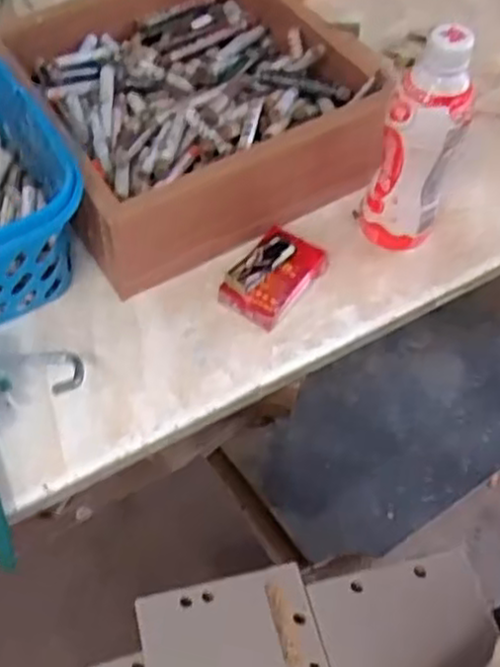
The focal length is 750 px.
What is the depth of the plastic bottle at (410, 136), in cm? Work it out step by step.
Edges: (460, 25), (381, 247)
Physical size ≈ 19.4 cm
Size in pixels = √((460 − 381)² + (247 − 25)²) = 236 px
Distance from the camera = focal length × physical size / size in pixels = 750 × 19.4 / 236 = 61.7 cm
